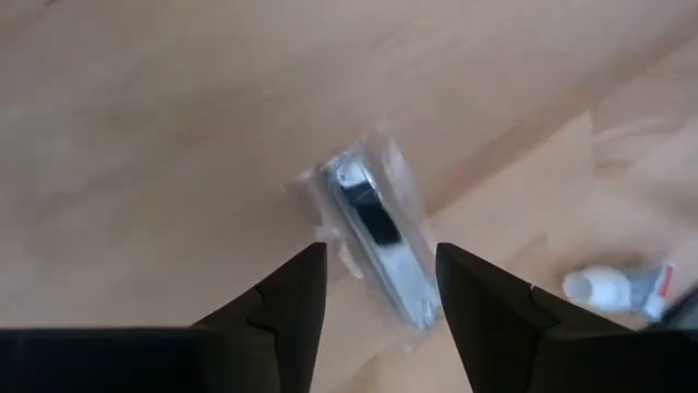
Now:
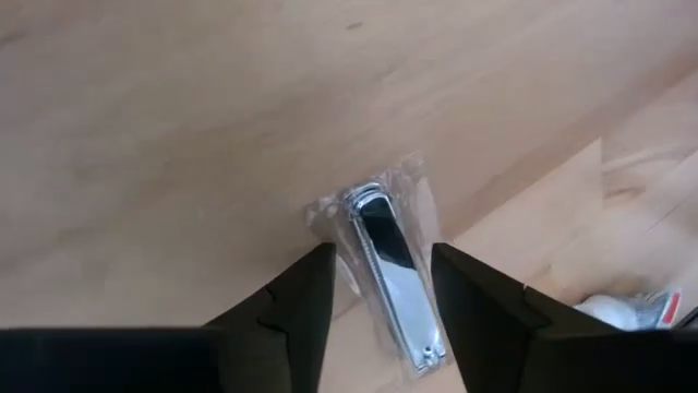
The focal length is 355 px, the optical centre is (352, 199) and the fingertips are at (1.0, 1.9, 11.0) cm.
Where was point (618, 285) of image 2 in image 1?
[614, 256]
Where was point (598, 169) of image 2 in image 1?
[589, 140]
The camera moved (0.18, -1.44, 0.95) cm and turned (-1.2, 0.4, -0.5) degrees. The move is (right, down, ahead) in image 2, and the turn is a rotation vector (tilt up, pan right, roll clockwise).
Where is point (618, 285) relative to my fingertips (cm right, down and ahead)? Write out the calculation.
In image 1: (614, 256)
Lens distortion: small
With the camera's turn undone = (614, 256) rotated by (1.2, -0.4, 0.5) degrees = (609, 250)
Parallax in y = 250 - 285 = -35 px
Pixels from centre = 250 - 199 = 51 px
Depth = (focal length * move down - pixels from centre * move ahead) / parallax = (355 * (-1.44) - 51 * 0.95) / (-35) = (-511.2 - 48.45) / (-35) = -559.65 / (-35) = 16.0 cm
Right of the camera ~ 12.2 cm
Down from the camera ~ 3.9 cm
From the fingertips = (right, down, depth) - fingertips = (12.2, 3.9, 16.0) - (1.0, 1.9, 11.0) = (11.2, 2.0, 5.0) cm
Between the fingers? no
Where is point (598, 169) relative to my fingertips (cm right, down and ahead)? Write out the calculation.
In image 1: (589, 140)
Lens distortion: small
With the camera's turn undone = (589, 140) rotated by (1.2, -0.4, 0.5) degrees = (587, 135)
Parallax in y = 135 - 169 = -34 px
Pixels from centre = 135 - 199 = -64 px
Depth = (focal length * move down - pixels from centre * move ahead) / parallax = (355 * (-1.44) - (-64) * 0.95) / (-34) = (-511.2 - (-60.8)) / (-34) = -450.4 / (-34) = 13.2 cm
Right of the camera ~ 9.3 cm
Down from the camera ~ -1.1 cm
From the fingertips = (right, down, depth) - fingertips = (9.3, -1.1, 13.2) - (1.0, 1.9, 11.0) = (8.3, -3.0, 2.2) cm
Between the fingers? no
